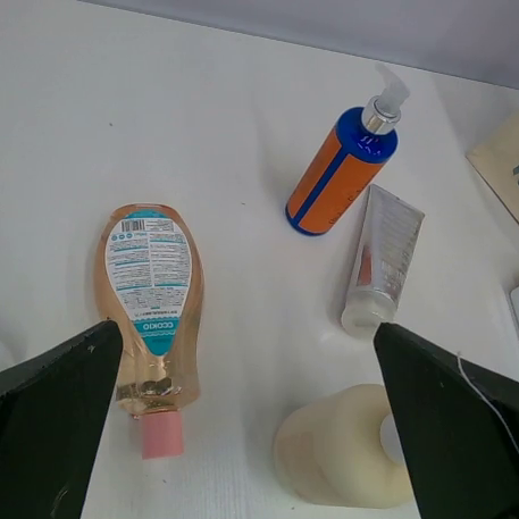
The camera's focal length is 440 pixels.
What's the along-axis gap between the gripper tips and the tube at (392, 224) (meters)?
I'd say 0.28 meters.
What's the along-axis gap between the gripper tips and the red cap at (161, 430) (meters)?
I'd say 0.04 meters.
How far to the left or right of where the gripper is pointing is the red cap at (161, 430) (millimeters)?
66 millimeters to the left.
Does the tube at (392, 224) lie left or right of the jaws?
Confirmed: right.
